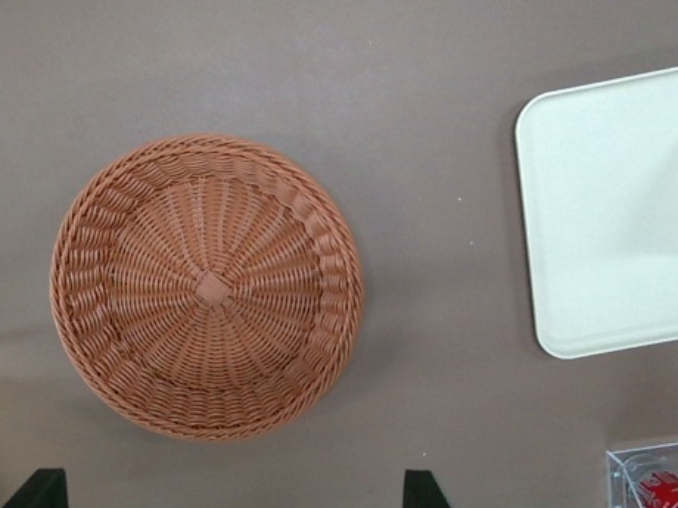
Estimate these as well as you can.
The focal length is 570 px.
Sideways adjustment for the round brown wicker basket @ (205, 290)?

6 centimetres left, approximately.

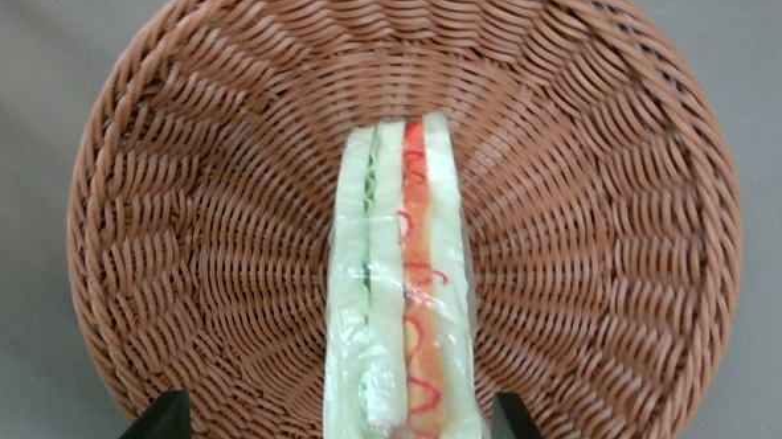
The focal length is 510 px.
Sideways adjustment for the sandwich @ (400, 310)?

2 centimetres right, approximately.

